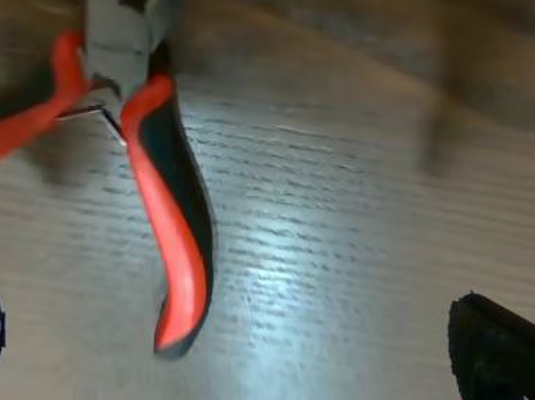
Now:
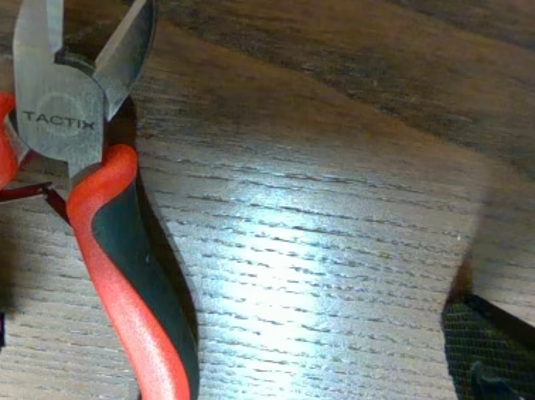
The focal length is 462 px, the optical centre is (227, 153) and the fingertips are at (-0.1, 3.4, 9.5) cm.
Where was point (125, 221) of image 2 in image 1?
[161, 131]
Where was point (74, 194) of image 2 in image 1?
[125, 105]
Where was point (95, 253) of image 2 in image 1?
[139, 155]
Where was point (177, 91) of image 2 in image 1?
[200, 34]
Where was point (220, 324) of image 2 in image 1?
[230, 234]
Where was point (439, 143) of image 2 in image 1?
[395, 75]
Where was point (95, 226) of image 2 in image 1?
[140, 130]
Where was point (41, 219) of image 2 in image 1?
[94, 144]
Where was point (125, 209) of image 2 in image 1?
[161, 122]
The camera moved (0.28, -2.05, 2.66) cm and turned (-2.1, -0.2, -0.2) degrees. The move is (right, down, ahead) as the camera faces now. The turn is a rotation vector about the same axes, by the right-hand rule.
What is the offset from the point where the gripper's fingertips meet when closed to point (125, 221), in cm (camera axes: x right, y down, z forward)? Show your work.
Same point in image 1: (161, 131)
Lens distortion: small
With the camera's turn undone = (161, 131) rotated by (2.1, 0.2, 0.2) degrees = (163, 114)
Parallax in y = 114 - 221 = -107 px
Pixels from centre = 114 - 153 = -39 px
Depth = (focal length * move down - pixels from centre * move ahead) / parallax = (462 * (-2.05) - (-39) * 2.66) / (-107) = (-947.1 - (-103.74)) / (-107) = -843.36 / (-107) = 7.9 cm
Right of the camera = (x - centre x) * depth / focal length = (125 - 227) * 7.9 / 462 = -1.7 cm
Down from the camera = (y - centre y) * depth / focal length = (221 - 153) * 7.9 / 462 = 1.2 cm
From the fingertips = (right, down, depth) - fingertips = (-1.7, 1.2, 7.9) - (-0.1, 3.4, 9.5) = (-1.6, -2.2, -1.6) cm
If I closed now, would that point be between the fingertips? no
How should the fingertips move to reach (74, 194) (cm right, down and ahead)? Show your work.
Same point in image 1: (125, 105)
Lens distortion: small
With the camera's turn undone = (125, 105) rotated by (2.1, 0.2, 0.2) degrees = (126, 87)
Parallax in y = 87 - 194 = -107 px
Pixels from centre = 87 - 153 = -66 px
Depth = (focal length * move down - pixels from centre * move ahead) / parallax = (462 * (-2.05) - (-66) * 2.66) / (-107) = (-947.1 - (-175.56)) / (-107) = -771.54 / (-107) = 7.2 cm
Right of the camera = (x - centre x) * depth / focal length = (74 - 227) * 7.2 / 462 = -2.4 cm
Down from the camera = (y - centre y) * depth / focal length = (194 - 153) * 7.2 / 462 = 0.6 cm
From the fingertips = (right, down, depth) - fingertips = (-2.4, 0.6, 7.2) - (-0.1, 3.4, 9.5) = (-2.3, -2.8, -2.3) cm
If I closed now, would that point be between the fingertips? no
